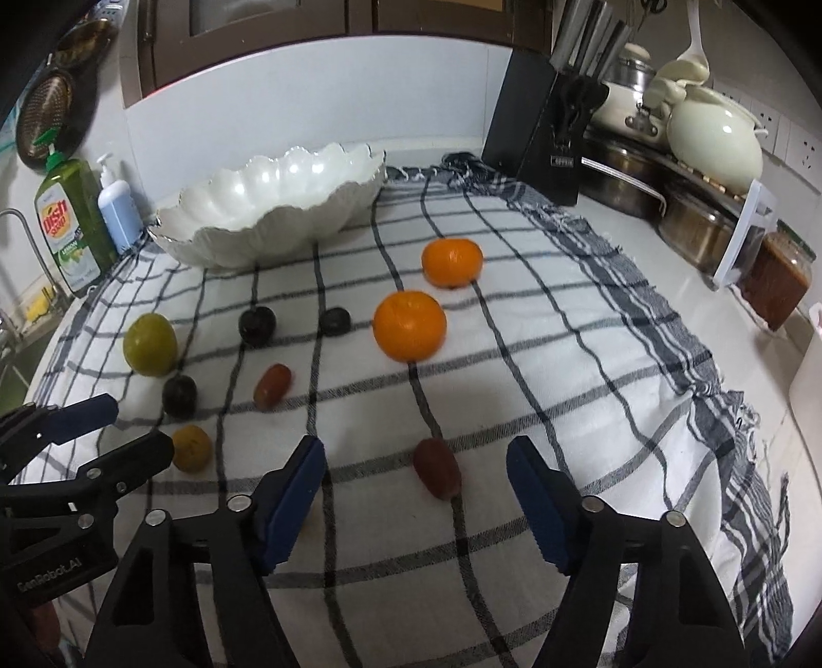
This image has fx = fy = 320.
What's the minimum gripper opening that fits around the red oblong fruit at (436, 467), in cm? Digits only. 1.9
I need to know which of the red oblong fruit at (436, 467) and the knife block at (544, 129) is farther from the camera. knife block
